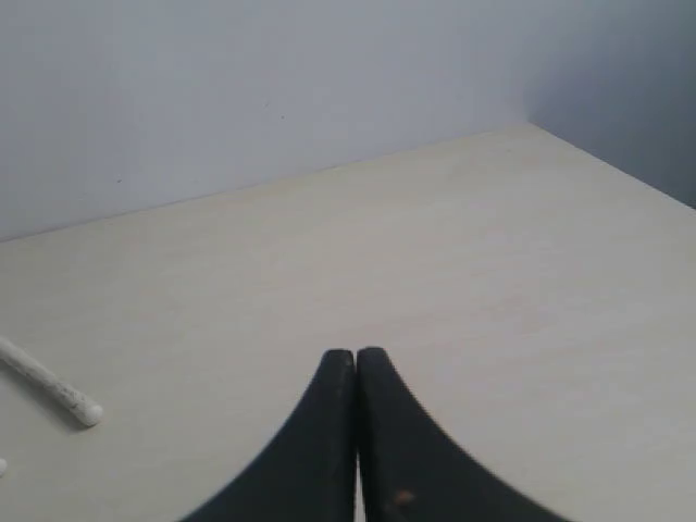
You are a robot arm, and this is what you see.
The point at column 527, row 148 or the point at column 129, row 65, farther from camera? the point at column 527, row 148
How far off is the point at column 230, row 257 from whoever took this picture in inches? 21.4 inches
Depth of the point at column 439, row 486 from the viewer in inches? 2.7 inches
